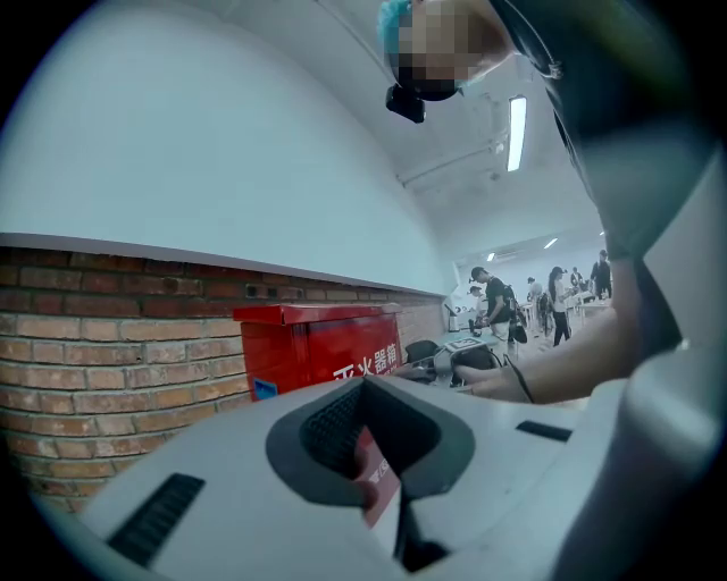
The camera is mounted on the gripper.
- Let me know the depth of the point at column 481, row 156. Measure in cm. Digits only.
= 139.4
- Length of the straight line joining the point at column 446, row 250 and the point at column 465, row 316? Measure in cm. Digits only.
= 119.3
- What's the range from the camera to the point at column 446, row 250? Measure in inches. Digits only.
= 109.2
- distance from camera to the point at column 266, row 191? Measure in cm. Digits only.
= 44.6
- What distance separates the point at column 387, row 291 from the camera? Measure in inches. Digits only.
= 51.1
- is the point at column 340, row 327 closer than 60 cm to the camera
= yes
